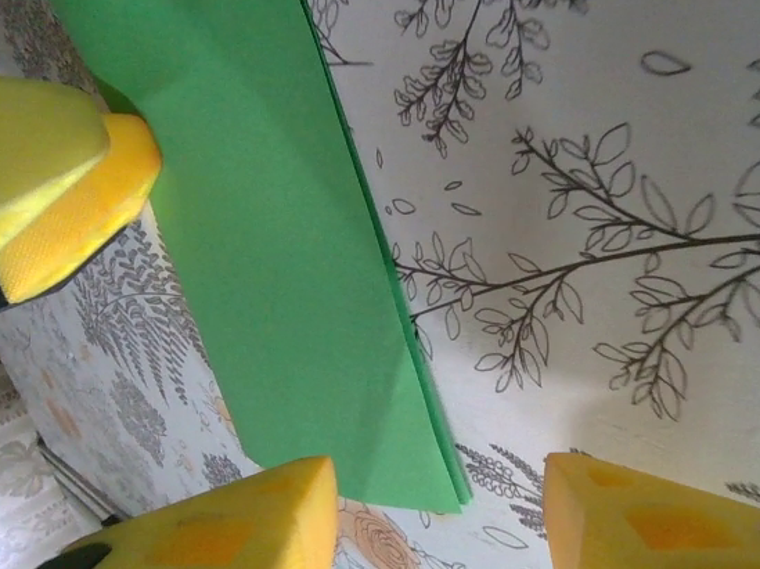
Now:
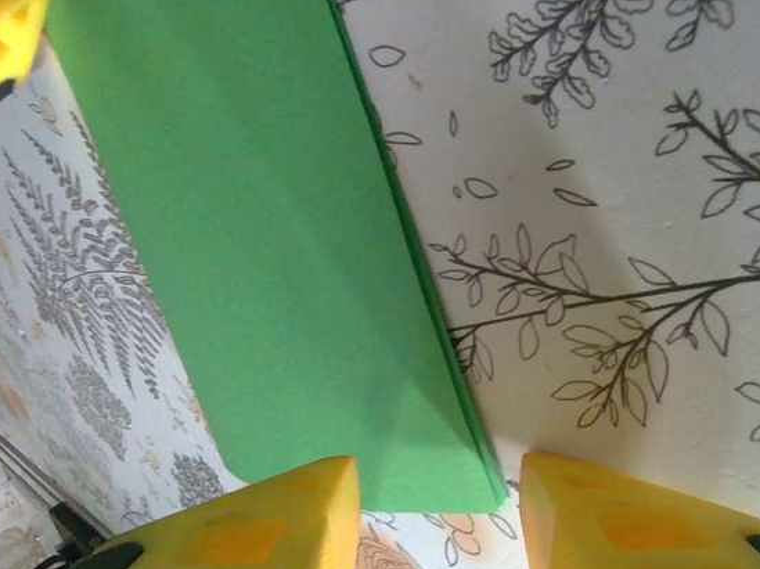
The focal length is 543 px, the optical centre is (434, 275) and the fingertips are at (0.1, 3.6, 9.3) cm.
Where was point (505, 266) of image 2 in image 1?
[429, 266]
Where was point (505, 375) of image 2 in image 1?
[441, 355]
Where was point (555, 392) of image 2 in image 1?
[477, 365]
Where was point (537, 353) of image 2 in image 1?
[460, 334]
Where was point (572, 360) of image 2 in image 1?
[484, 337]
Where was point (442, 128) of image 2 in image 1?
[372, 161]
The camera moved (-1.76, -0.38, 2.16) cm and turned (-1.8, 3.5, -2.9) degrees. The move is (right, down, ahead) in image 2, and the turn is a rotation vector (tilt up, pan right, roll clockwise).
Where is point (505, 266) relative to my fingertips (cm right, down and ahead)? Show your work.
In image 1: (429, 266)
Lens distortion: small
Corrected for the turn = (429, 266) rotated by (1.8, -3.5, 2.9) degrees = (397, 248)
Parallax in x = 397 - 505 = -108 px
Pixels from centre = 397 - 434 = -37 px
Depth = (focal length * move right - pixels from centre * move ahead) / parallax = (543 * (-1.76) - (-37) * 2.16) / (-108) = (-955.68 - (-79.92)) / (-108) = -875.76 / (-108) = 8.1 cm
Right of the camera = (x - centre x) * depth / focal length = (505 - 434) * 8.1 / 543 = 1.1 cm
Down from the camera = (y - centre y) * depth / focal length = (266 - 275) * 8.1 / 543 = -0.1 cm
From the fingertips = (right, down, depth) - fingertips = (1.1, -0.1, 8.1) - (0.1, 3.6, 9.3) = (1.0, -3.7, -1.2) cm
Would closing now pinch that exact spot? no
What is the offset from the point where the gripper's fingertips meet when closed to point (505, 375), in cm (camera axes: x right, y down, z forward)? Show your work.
In image 1: (441, 355)
Lens distortion: small
Corrected for the turn = (441, 355) rotated by (1.8, -3.5, 2.9) degrees = (404, 337)
Parallax in x = 404 - 505 = -101 px
Pixels from centre = 404 - 434 = -30 px
Depth = (focal length * move right - pixels from centre * move ahead) / parallax = (543 * (-1.76) - (-30) * 2.16) / (-101) = (-955.68 - (-64.8)) / (-101) = -890.88 / (-101) = 8.8 cm
Right of the camera = (x - centre x) * depth / focal length = (505 - 434) * 8.8 / 543 = 1.2 cm
Down from the camera = (y - centre y) * depth / focal length = (375 - 275) * 8.8 / 543 = 1.6 cm
From the fingertips = (right, down, depth) - fingertips = (1.2, 1.6, 8.8) - (0.1, 3.6, 9.3) = (1.1, -2.0, -0.5) cm
Would closing now pinch that exact spot? no
